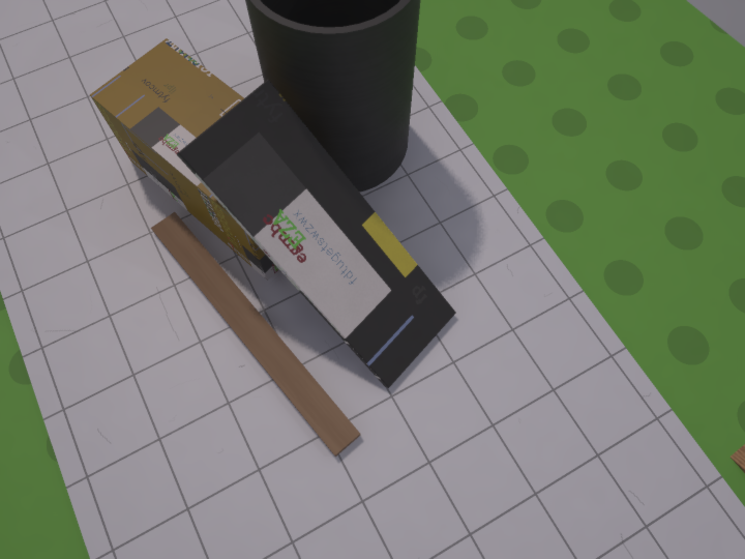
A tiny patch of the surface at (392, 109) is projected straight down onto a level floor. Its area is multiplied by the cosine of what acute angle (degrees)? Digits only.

90

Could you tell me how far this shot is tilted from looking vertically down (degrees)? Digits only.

24

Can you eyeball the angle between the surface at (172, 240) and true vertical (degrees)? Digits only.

90

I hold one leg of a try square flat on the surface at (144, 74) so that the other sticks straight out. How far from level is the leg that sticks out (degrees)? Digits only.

90

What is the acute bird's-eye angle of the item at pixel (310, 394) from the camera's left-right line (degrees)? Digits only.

49

